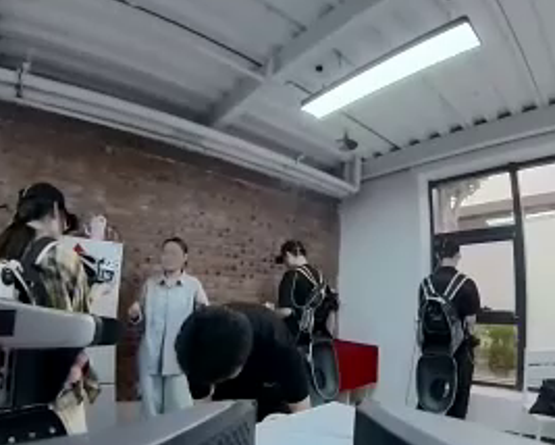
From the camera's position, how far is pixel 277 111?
296.2cm

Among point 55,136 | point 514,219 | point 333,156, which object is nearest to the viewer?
point 55,136

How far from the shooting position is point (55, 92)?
200.7cm

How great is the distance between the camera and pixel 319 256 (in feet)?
12.505

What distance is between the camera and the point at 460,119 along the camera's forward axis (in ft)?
8.952

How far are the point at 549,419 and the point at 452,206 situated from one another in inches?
92.26

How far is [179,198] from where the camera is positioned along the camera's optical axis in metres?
2.881

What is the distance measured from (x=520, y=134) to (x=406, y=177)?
1.379m

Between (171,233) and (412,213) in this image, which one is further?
(412,213)

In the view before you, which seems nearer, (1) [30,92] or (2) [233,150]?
(1) [30,92]

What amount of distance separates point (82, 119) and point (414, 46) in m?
2.577

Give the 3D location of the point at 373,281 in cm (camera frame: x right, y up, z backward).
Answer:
(114.4, -70.6, -359.7)

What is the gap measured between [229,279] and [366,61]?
226.9 cm

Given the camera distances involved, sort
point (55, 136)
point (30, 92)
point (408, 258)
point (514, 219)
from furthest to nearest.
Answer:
point (408, 258), point (514, 219), point (55, 136), point (30, 92)

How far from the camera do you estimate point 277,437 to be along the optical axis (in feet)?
1.385

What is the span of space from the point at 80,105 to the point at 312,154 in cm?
257.2

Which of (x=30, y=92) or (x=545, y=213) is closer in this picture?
(x=30, y=92)

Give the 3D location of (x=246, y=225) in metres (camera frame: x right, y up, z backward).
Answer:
(-0.326, -0.031, -3.262)

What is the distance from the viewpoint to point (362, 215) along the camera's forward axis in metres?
3.913

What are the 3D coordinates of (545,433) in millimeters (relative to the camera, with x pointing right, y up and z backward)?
(2251, -1763, -1756)

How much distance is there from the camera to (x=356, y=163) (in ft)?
12.477

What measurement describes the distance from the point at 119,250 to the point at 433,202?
126.90 inches

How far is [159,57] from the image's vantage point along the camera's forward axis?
227.6cm
